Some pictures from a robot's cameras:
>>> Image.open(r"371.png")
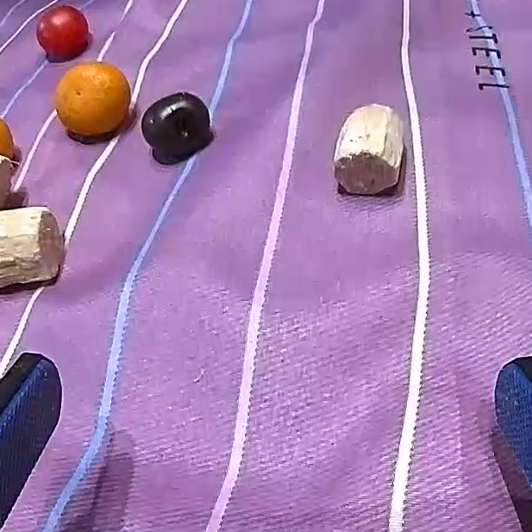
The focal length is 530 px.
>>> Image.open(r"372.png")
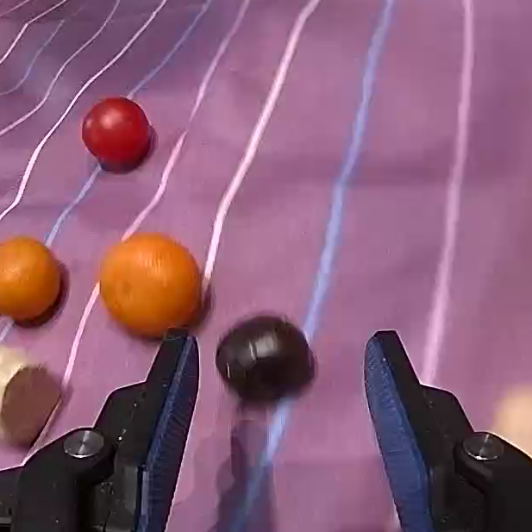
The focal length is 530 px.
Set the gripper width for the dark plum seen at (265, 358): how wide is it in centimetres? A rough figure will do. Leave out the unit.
3
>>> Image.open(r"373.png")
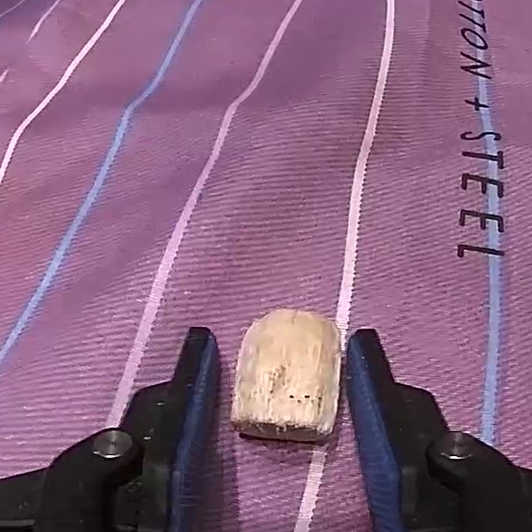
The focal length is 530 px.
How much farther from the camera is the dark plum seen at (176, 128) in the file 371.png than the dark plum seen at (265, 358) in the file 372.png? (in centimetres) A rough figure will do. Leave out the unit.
6
